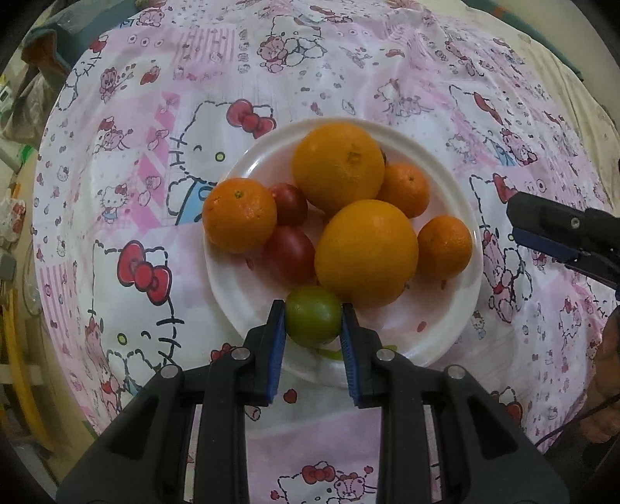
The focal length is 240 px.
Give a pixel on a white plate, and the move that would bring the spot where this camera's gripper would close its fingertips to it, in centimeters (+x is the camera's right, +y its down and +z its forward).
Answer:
(461, 310), offset (10.4, 0.8, 0.7)

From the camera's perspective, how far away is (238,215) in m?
0.118

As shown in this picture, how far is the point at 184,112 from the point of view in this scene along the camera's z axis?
0.597ft

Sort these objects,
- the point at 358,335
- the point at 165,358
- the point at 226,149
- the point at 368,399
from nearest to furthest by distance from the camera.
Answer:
the point at 368,399
the point at 358,335
the point at 165,358
the point at 226,149

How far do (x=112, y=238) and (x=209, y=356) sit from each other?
10.4 centimetres

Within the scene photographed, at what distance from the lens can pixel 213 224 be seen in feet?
0.387

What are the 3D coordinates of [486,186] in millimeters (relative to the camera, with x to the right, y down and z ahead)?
(169, -60, 179)

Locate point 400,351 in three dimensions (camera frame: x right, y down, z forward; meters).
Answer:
(0.056, 0.064, 0.133)

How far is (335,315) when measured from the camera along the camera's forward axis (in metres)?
0.110

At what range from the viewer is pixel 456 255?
5.36 inches

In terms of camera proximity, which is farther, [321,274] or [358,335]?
[321,274]

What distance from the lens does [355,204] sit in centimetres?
12.5

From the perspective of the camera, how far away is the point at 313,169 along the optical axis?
138mm

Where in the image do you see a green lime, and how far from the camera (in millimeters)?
(313,316), 107 millimeters

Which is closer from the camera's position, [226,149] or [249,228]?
[249,228]

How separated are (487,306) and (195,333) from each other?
22.3 cm

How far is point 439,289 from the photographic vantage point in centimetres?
15.7

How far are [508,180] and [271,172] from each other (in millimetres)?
242

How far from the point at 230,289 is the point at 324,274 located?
0.180 feet
